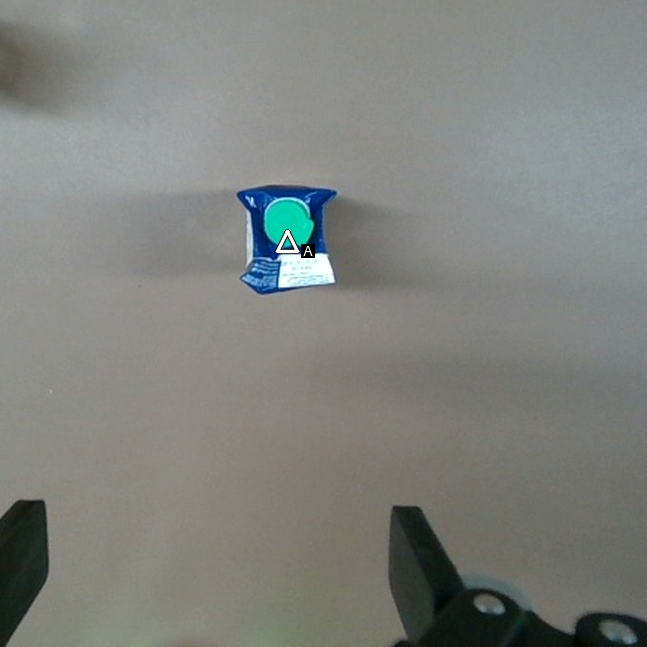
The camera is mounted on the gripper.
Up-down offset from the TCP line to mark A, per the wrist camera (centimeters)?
up by 9.3 cm

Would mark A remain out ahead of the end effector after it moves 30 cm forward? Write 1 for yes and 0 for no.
0

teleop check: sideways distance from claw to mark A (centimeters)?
right by 3.1 cm

